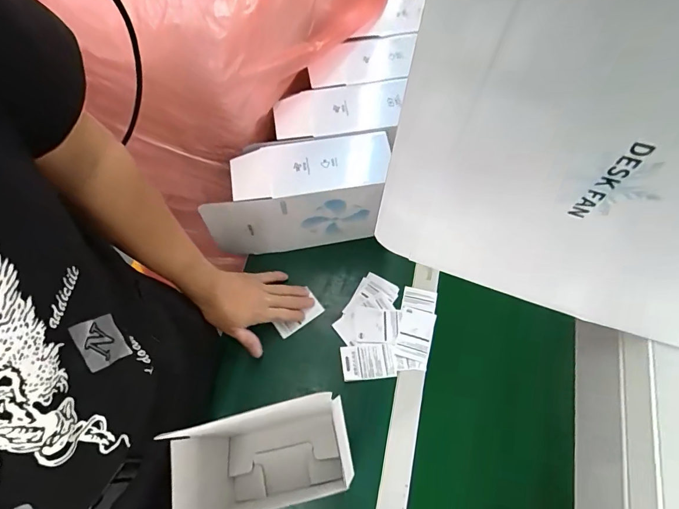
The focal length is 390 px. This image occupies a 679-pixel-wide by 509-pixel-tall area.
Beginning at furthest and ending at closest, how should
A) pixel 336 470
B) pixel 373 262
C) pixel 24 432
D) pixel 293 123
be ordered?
pixel 373 262, pixel 293 123, pixel 336 470, pixel 24 432

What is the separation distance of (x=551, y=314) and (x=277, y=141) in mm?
581

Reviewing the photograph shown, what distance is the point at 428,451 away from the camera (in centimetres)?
82.0

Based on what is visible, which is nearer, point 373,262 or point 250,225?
point 250,225

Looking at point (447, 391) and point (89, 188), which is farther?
point (447, 391)

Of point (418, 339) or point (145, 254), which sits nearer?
point (145, 254)

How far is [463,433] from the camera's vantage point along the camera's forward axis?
2.654ft

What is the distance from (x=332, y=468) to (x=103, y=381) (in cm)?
37.8

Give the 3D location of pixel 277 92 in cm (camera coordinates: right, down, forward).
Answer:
(-9.4, -23.9, 60.0)

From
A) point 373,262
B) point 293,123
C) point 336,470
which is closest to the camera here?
point 336,470

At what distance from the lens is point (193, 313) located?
0.539m

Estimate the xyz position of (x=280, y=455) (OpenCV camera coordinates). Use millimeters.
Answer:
(-85, 288, 539)

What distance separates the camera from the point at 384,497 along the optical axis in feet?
1.789

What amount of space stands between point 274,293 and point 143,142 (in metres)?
0.344

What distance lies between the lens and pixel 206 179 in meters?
0.730

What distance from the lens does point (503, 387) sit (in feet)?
2.597

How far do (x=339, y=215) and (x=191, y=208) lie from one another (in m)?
0.403

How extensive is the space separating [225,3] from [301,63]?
14.8 centimetres

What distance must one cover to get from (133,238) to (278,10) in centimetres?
42.0

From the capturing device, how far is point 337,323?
2.129ft

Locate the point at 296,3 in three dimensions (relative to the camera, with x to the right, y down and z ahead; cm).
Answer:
(-6.7, -37.5, 61.6)

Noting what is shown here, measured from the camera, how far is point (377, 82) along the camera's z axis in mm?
660

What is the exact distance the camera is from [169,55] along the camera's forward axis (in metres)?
0.502
